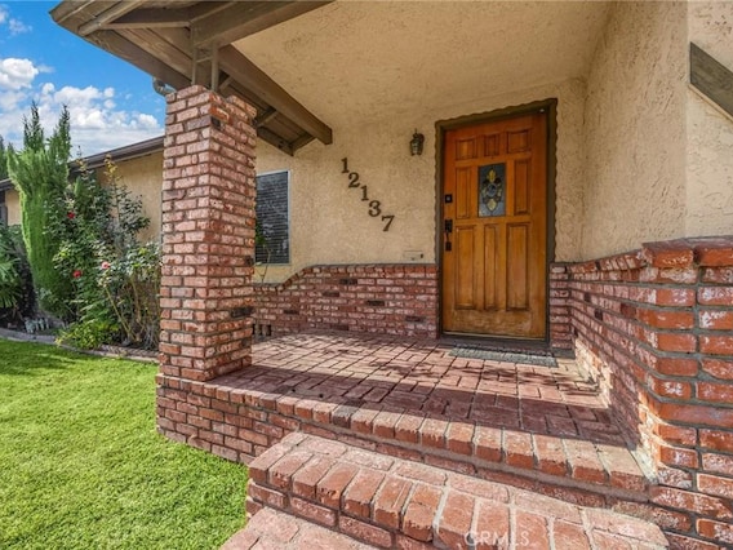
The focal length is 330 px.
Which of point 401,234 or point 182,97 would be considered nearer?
point 182,97

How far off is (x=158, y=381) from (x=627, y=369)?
263cm

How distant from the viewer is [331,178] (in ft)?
13.0

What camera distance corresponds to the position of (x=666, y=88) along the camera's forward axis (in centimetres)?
131

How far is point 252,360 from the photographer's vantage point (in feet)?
8.13

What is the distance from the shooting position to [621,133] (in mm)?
1871

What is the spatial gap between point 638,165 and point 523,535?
160cm

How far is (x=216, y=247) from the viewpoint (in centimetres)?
207

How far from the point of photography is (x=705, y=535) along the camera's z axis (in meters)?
1.10

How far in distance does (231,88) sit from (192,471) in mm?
3074

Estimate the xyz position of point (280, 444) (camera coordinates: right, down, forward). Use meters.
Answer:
(-0.42, 0.82, 1.56)

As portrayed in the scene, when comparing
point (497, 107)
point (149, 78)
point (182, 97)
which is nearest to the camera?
point (182, 97)

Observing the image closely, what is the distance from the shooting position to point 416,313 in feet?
11.6

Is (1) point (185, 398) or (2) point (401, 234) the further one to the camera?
(2) point (401, 234)

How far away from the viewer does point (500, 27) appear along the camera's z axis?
7.63 feet

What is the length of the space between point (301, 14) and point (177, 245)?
169 centimetres

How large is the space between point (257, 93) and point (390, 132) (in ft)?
4.79

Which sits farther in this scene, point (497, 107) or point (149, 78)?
point (497, 107)

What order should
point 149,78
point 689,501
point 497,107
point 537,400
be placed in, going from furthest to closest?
point 497,107 → point 149,78 → point 537,400 → point 689,501

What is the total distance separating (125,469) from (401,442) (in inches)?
61.3

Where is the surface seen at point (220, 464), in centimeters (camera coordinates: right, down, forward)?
(-87, 111, 188)

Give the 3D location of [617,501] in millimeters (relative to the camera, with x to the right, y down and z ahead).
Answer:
(854, 777, 1178)

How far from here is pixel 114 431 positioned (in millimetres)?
2112
